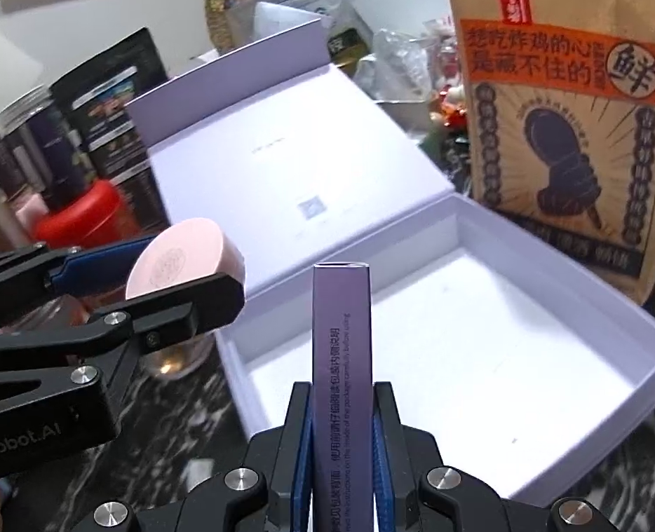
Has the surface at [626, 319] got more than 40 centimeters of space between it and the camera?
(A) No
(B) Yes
A

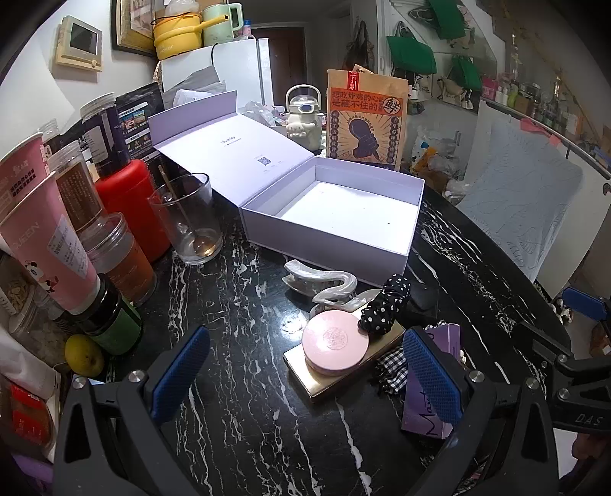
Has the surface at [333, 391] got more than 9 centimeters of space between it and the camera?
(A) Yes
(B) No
A

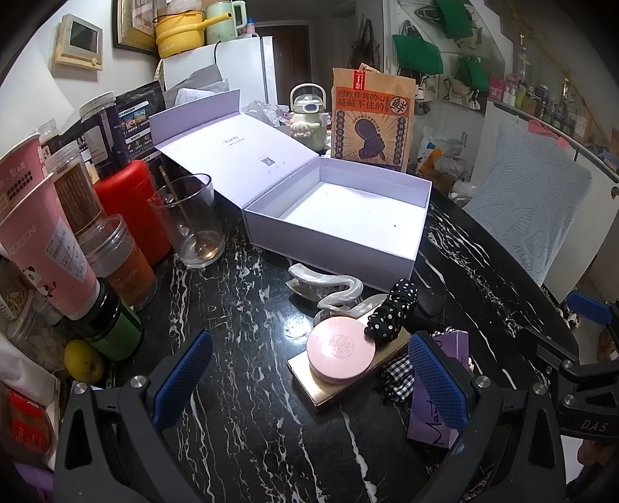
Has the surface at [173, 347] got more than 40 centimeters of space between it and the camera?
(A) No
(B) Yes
A

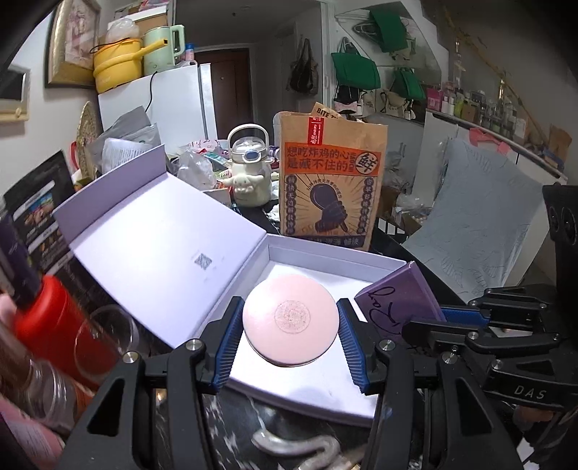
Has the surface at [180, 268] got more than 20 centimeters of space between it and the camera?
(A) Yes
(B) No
A

